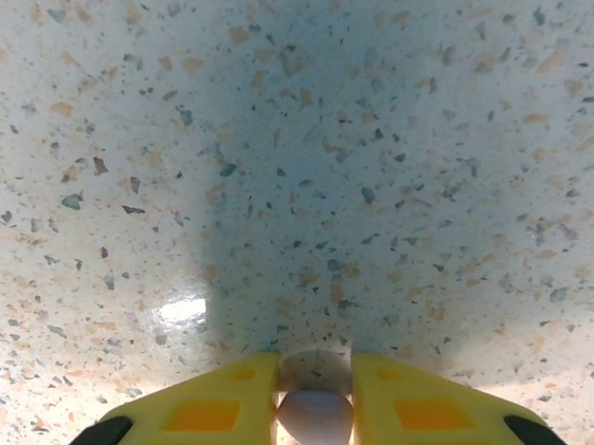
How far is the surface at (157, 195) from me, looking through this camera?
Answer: Around 7.9 cm.
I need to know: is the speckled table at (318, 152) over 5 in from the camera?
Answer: No.
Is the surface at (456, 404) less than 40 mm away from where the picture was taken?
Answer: No.
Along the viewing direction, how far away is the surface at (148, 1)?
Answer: Around 6.6 cm.
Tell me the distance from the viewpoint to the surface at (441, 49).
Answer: Around 6.6 cm.
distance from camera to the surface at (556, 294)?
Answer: Around 8.1 cm.
